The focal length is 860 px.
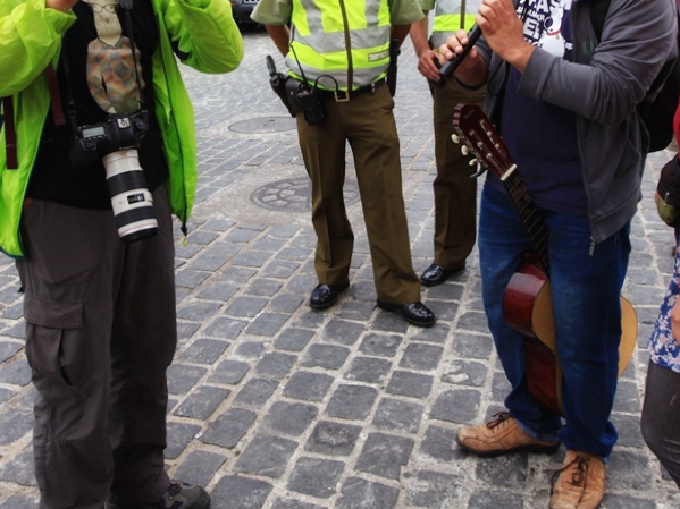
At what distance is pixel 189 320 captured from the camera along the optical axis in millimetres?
4166

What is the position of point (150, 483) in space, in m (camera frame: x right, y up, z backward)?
(-0.57, -0.68, -2.68)

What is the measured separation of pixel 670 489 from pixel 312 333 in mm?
1705

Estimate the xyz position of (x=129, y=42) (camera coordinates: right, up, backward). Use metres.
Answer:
(-0.55, 0.56, -2.22)

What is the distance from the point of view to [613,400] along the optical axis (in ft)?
9.51

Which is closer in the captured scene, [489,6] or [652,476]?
[489,6]

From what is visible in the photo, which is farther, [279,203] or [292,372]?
[279,203]

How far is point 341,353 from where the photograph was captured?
3.80m

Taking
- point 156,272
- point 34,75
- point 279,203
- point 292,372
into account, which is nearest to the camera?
point 34,75

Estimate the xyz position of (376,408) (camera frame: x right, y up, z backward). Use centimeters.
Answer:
(14, -57, -333)

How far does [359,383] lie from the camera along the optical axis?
3.53 metres

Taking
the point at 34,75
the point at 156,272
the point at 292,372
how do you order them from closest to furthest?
the point at 34,75 < the point at 156,272 < the point at 292,372

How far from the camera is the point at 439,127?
14.8ft

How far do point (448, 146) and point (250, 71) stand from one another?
879 centimetres

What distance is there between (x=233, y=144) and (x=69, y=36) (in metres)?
5.88

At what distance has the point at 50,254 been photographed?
7.16 ft

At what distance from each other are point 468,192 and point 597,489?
2001mm

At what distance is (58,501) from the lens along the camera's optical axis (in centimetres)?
234

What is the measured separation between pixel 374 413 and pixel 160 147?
1394 mm

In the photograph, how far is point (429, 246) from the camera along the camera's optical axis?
513 centimetres

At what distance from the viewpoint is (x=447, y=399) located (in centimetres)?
338

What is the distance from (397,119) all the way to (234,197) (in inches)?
129

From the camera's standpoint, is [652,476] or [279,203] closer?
[652,476]
